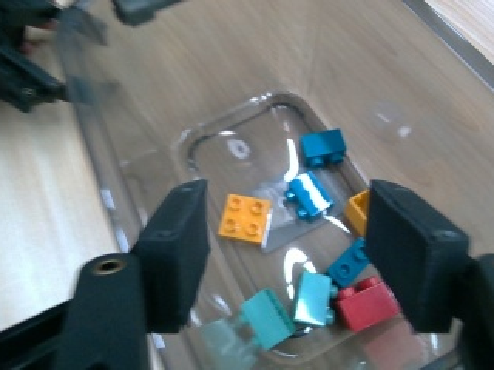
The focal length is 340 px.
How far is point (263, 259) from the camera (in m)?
0.240
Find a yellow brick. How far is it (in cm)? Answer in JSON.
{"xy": [243, 224], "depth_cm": 23.8}
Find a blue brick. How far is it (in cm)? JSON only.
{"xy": [352, 261], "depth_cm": 21.3}
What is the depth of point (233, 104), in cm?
29.5
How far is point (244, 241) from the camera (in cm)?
24.1
